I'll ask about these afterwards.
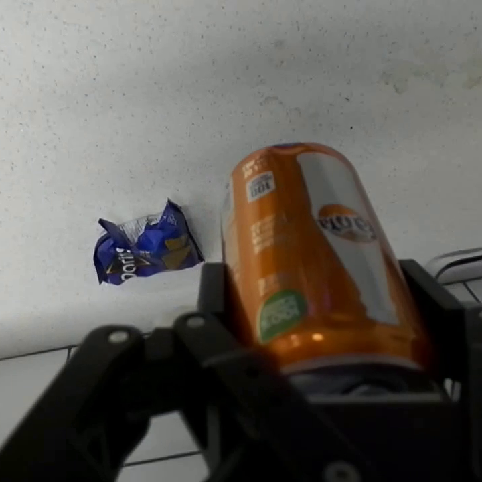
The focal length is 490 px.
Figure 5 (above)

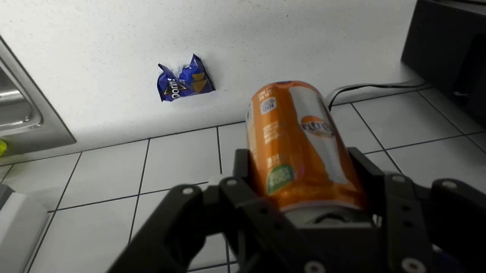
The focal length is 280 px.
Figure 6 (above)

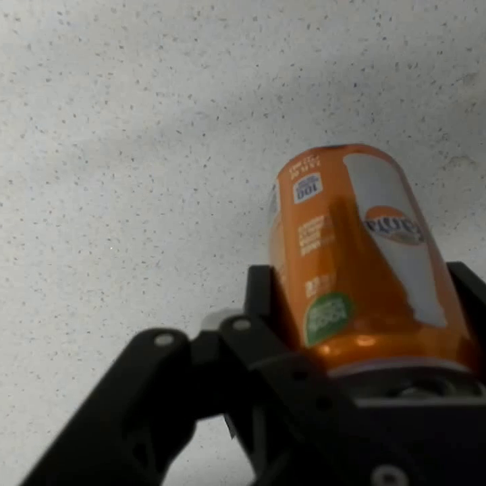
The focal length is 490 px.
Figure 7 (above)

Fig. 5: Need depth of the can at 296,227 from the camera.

~14.4 centimeters

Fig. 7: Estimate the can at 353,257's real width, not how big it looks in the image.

~4.9 centimeters

